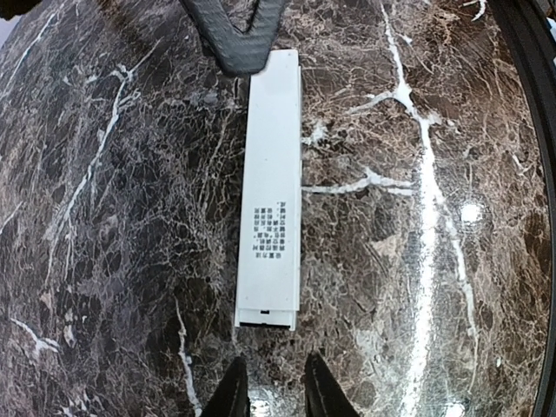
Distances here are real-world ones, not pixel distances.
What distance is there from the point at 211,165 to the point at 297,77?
0.075 meters

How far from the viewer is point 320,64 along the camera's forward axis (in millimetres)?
192

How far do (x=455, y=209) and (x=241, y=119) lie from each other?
0.480 feet

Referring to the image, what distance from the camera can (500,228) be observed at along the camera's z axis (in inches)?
5.76

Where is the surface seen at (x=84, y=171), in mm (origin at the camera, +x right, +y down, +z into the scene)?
(-145, -30, 201)

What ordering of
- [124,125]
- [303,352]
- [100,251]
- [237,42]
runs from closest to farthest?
[237,42] < [303,352] < [100,251] < [124,125]

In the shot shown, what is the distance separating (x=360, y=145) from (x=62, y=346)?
0.253m

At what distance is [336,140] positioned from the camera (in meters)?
0.176

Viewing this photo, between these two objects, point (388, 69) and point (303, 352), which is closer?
point (303, 352)

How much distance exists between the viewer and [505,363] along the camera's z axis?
0.411 ft

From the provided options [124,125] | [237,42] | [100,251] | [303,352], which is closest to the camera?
[237,42]

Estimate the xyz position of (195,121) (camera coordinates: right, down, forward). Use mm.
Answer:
(-52, -61, 195)

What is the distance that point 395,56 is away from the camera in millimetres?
185

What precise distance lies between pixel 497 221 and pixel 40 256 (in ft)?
1.085

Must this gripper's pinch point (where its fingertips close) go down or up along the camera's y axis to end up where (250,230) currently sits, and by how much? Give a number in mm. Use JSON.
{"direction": "up", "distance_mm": 44}

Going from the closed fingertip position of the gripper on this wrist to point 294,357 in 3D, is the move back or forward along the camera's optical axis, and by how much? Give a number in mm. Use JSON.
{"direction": "forward", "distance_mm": 56}

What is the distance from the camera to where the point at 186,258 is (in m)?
0.171

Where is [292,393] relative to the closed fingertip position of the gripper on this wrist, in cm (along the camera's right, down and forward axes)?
(1.0, 4.8, 5.0)

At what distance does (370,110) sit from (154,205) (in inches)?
6.00

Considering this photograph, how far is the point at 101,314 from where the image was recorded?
0.170 metres

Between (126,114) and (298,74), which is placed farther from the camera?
(126,114)

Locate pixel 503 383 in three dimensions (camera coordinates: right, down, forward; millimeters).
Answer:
(143, 107, 122)

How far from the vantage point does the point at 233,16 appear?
0.218 metres

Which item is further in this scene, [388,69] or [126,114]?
[126,114]

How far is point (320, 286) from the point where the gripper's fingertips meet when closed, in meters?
0.070

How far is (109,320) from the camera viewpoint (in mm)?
169

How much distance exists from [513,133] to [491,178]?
0.047m
